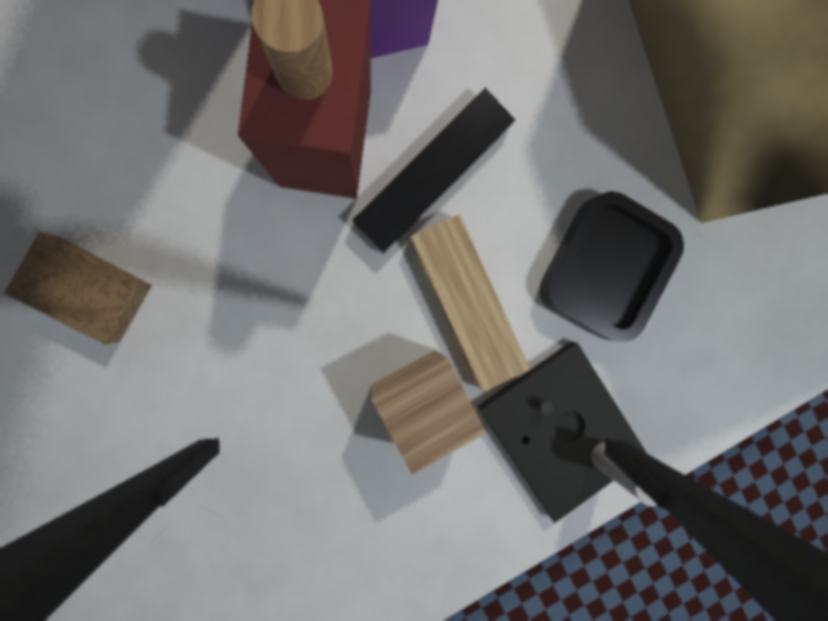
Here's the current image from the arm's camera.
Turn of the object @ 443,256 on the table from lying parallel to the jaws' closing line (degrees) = 65
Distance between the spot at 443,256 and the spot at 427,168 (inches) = 2.0
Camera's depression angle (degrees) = 84
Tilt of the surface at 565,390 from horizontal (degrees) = 0
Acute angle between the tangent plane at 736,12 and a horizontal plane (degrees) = 90
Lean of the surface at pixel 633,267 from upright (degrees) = 90
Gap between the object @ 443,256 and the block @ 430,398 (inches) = 0.5
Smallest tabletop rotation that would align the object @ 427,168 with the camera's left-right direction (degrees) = 45
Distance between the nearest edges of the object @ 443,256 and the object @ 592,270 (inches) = 1.1
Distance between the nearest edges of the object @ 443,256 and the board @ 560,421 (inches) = 0.2
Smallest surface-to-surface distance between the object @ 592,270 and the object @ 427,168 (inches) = 2.5
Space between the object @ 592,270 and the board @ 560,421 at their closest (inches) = 0.4
